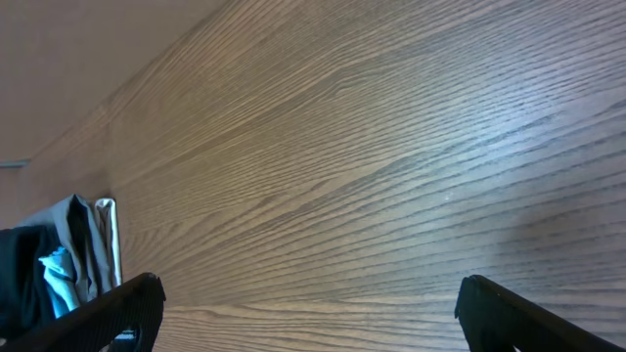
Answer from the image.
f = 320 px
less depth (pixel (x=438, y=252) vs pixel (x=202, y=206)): pixel (x=438, y=252)
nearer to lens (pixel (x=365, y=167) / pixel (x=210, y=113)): pixel (x=365, y=167)
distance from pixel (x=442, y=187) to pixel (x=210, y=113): 30 centimetres
